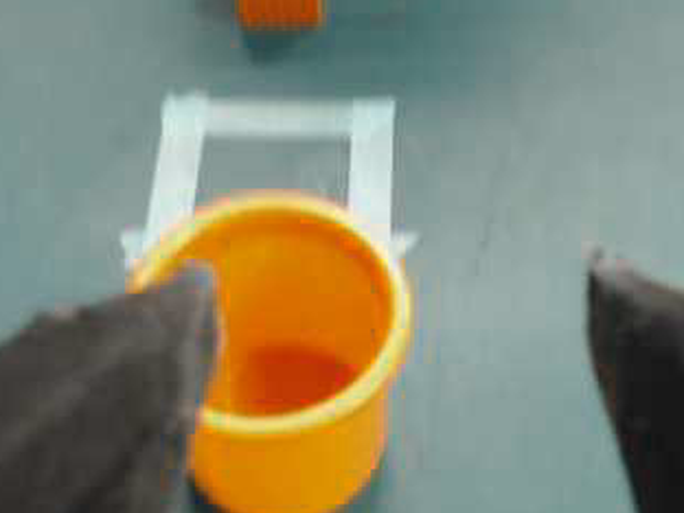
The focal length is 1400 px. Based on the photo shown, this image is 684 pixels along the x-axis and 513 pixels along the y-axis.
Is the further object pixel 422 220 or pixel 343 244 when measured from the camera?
pixel 422 220

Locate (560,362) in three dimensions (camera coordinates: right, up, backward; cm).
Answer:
(5.3, -2.6, -33.6)

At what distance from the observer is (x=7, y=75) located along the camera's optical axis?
0.40m

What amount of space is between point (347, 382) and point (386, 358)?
59 mm

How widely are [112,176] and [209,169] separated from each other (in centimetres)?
2.6

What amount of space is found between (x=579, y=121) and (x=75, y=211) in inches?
5.44

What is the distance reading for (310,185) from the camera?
370 millimetres

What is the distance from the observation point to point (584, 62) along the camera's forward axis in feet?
1.30

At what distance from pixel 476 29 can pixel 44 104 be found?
12.5cm

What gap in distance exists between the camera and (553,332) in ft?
1.12

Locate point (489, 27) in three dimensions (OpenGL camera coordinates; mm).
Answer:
(43, 67, -405)

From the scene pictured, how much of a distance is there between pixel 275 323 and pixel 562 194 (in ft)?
0.30

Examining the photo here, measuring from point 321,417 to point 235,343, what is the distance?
0.06m

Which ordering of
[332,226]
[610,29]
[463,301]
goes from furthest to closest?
1. [610,29]
2. [463,301]
3. [332,226]

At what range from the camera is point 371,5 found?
41.0cm

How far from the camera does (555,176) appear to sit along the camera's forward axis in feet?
1.22

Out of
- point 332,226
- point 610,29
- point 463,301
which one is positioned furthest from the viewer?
point 610,29

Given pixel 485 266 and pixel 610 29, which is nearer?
pixel 485 266

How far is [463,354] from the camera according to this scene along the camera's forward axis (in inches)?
13.32

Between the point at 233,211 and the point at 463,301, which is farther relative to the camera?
the point at 463,301

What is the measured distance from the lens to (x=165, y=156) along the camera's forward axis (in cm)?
37.7

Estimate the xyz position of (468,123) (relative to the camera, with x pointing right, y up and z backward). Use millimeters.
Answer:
(35, 36, -383)

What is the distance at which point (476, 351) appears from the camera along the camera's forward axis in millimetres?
339
